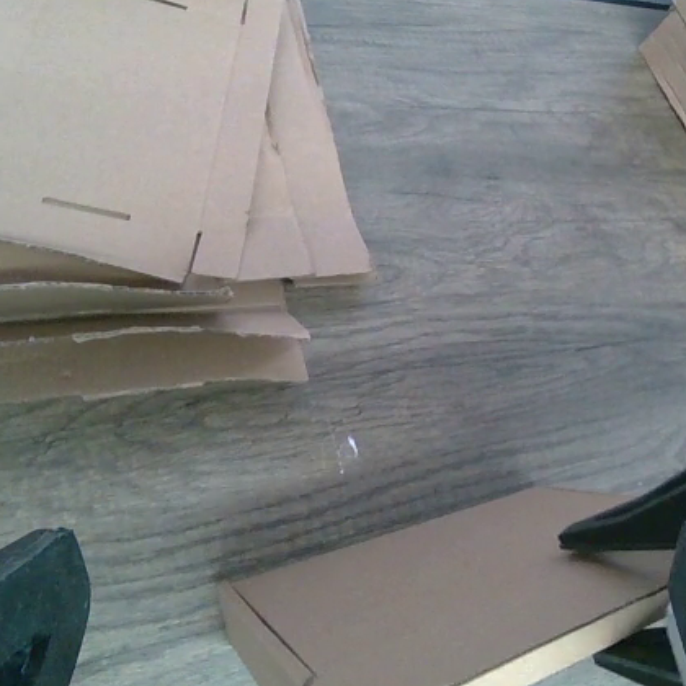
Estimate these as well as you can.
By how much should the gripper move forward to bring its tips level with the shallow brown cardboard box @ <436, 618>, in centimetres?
10.1 centimetres along the approach axis.
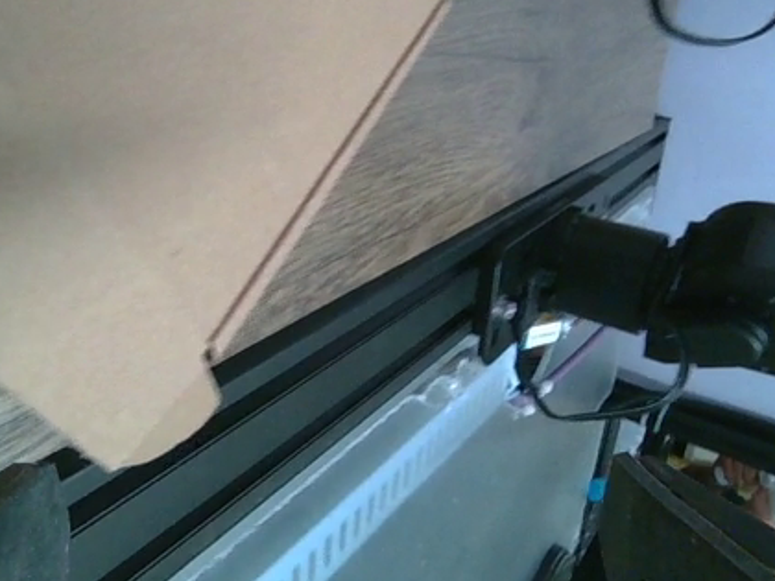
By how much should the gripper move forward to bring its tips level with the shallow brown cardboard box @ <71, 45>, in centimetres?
5.8 centimetres along the approach axis.
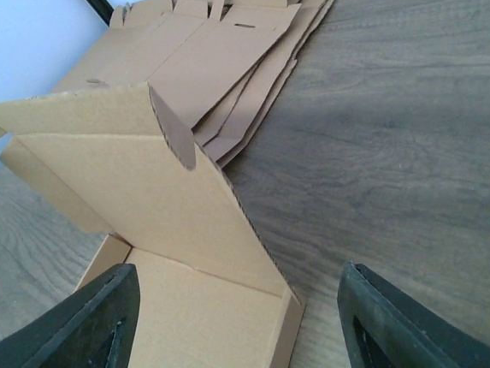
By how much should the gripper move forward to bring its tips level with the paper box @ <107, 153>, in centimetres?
10.2 centimetres along the approach axis.
